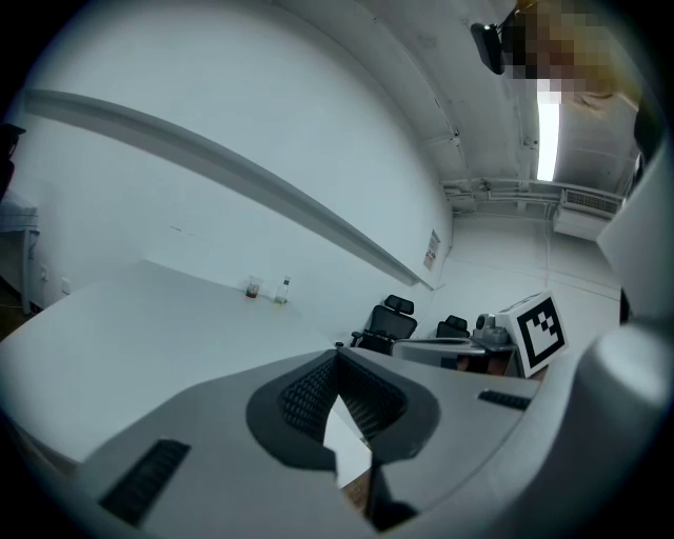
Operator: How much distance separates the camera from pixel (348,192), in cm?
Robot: 110
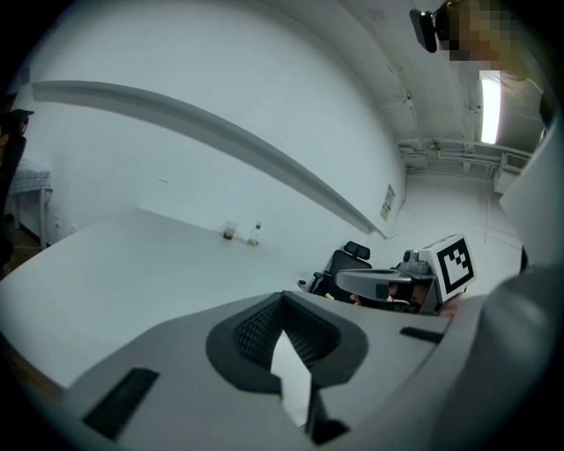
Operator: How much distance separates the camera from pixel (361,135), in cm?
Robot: 119
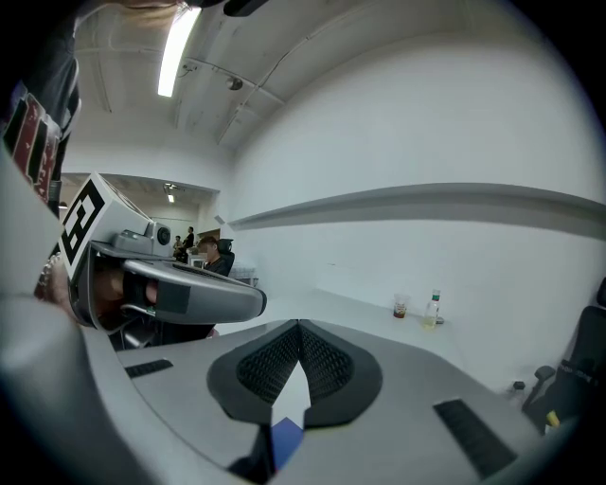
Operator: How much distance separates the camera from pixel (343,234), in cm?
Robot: 106
